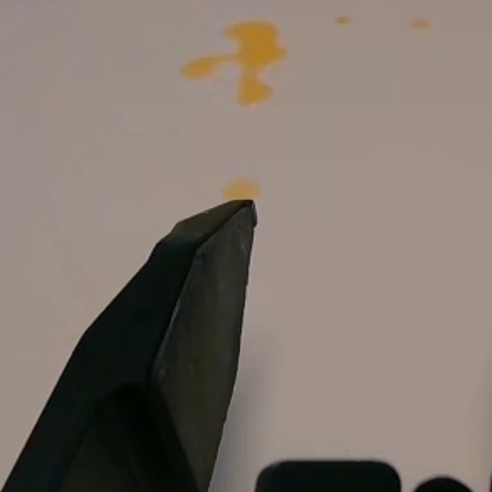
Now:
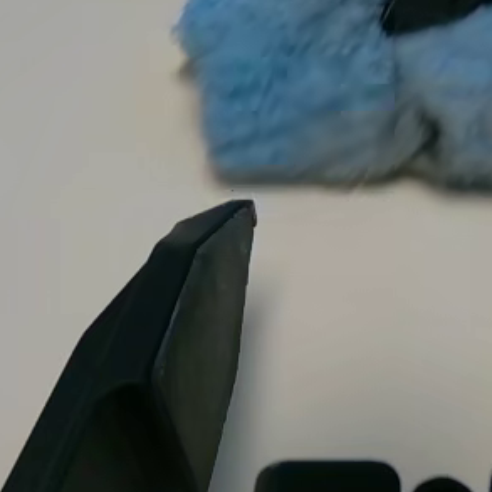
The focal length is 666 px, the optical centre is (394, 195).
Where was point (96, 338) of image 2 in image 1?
on the gripper
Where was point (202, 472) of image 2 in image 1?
on the gripper
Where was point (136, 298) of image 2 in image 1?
on the gripper
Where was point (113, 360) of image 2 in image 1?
on the gripper
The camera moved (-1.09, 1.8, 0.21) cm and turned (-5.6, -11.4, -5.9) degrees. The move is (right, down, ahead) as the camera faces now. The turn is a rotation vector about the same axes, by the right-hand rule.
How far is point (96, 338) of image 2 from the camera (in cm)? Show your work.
In image 1: it moves with the camera, so can't triangulate
Depth ≈ 7.9 cm
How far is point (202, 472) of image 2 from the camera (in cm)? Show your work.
In image 1: it moves with the camera, so can't triangulate
Depth ≈ 8.5 cm
